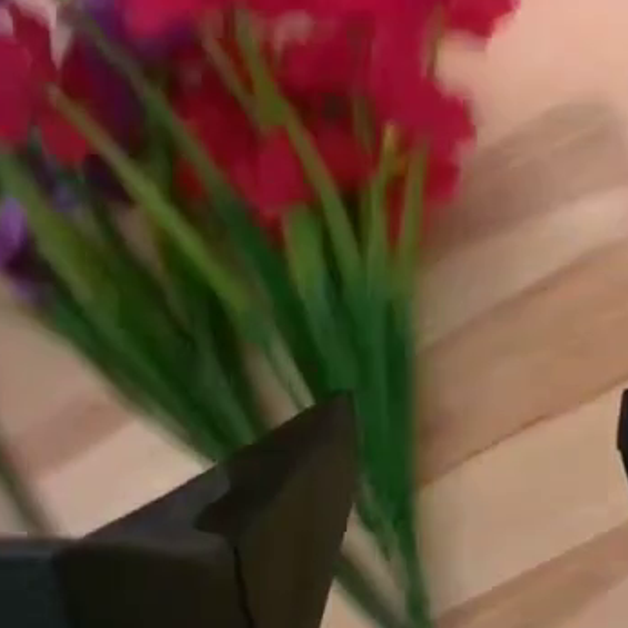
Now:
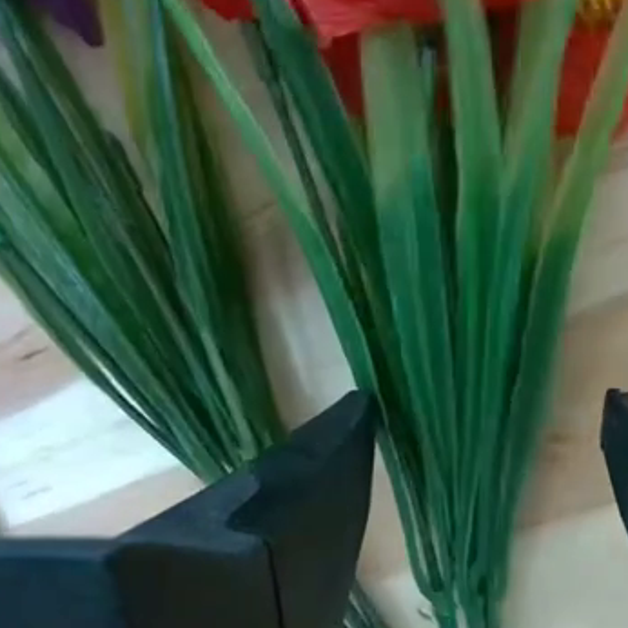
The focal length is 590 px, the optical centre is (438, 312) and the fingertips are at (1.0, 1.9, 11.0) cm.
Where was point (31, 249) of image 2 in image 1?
[108, 339]
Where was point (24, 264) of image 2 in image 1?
[100, 349]
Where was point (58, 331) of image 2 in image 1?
[123, 388]
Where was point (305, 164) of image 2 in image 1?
[251, 282]
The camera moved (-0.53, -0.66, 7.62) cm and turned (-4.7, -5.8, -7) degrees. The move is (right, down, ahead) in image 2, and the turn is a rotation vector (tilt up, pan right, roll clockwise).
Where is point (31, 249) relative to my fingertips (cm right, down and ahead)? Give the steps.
Match in image 1: (108, 339)
Lens distortion: small
Corrected for the turn = (108, 339) rotated by (4.7, 5.8, 7) degrees = (184, 256)
Shift in x = 184 - 31 = 153 px
Pixels from centre = 184 - 438 = -254 px
Depth = (focal length * move right - pixels from centre * move ahead) / shift = (590 * (-0.53) - (-254) * 7.62) / 153 = (-312.7 - (-1935.48)) / 153 = 1622.78 / 153 = 10.6 cm
Right of the camera = (x - centre x) * depth / focal length = (31 - 438) * 10.6 / 590 = -7.3 cm
Down from the camera = (y - centre y) * depth / focal length = (249 - 312) * 10.6 / 590 = -1.1 cm
Offset = (right, down, depth) - fingertips = (-7.3, -1.1, 10.6) - (1.0, 1.9, 11.0) = (-8.3, -3.0, -0.4) cm
If I closed now, would that point be between the fingertips? no
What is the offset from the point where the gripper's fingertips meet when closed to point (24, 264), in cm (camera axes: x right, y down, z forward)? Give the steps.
Match in image 1: (100, 349)
Lens distortion: small
Corrected for the turn = (100, 349) rotated by (4.7, 5.8, 7) degrees = (176, 264)
Shift in x = 176 - 24 = 152 px
Pixels from centre = 176 - 438 = -262 px
Depth = (focal length * move right - pixels from centre * move ahead) / shift = (590 * (-0.53) - (-262) * 7.62) / 152 = (-312.7 - (-1996.44)) / 152 = 1683.74 / 152 = 11.1 cm
Right of the camera = (x - centre x) * depth / focal length = (24 - 438) * 11.1 / 590 = -7.8 cm
Down from the camera = (y - centre y) * depth / focal length = (264 - 312) * 11.1 / 590 = -0.9 cm
Offset = (right, down, depth) - fingertips = (-7.8, -0.9, 11.1) - (1.0, 1.9, 11.0) = (-8.8, -2.8, 0.1) cm
If I closed now, would that point be between the fingertips? no
